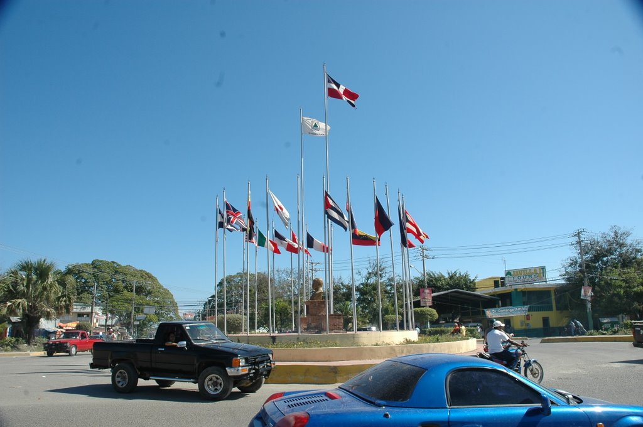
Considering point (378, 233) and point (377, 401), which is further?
point (378, 233)

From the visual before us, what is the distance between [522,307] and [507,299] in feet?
32.8

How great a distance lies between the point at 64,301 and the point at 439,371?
3603 cm

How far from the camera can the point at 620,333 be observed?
3388cm

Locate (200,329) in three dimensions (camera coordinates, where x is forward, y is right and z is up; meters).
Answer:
(12.03, -2.99, -2.86)

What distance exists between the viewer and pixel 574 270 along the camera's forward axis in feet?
176

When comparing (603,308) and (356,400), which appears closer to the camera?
(356,400)

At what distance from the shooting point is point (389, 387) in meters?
4.80

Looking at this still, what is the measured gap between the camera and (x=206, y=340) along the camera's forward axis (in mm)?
11781

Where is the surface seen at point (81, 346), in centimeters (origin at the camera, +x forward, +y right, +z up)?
(3266, -1608, -895)

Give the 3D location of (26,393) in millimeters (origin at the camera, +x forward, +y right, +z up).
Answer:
(11734, -7109, -4338)

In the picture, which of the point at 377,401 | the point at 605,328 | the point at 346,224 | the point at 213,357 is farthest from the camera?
the point at 605,328

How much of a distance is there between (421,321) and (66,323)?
51.9m

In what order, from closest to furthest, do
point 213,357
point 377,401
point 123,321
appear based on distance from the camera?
1. point 377,401
2. point 213,357
3. point 123,321

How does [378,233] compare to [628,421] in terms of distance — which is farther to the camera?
[378,233]

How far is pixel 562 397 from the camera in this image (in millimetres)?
5102

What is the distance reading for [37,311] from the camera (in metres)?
33.2

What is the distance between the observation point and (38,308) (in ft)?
108

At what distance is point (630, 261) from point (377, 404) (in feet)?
197

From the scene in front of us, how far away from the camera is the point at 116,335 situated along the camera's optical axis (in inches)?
2078

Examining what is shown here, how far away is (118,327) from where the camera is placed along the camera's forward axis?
221 ft

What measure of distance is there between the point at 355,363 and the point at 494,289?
47726 mm

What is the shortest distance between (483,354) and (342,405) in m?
7.97
